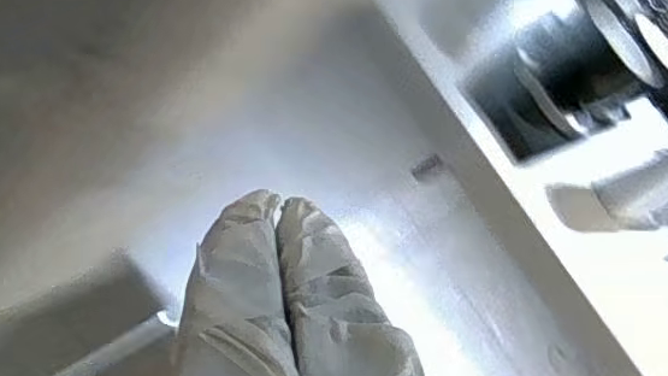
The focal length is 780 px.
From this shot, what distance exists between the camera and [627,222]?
0.94 m

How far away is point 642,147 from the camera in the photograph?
96.5 centimetres

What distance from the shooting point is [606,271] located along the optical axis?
0.82m

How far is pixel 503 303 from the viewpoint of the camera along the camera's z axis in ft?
7.54

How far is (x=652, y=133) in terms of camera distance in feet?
3.17

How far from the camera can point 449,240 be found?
2.31 m

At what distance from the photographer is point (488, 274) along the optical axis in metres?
2.33

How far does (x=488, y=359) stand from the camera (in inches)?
83.15
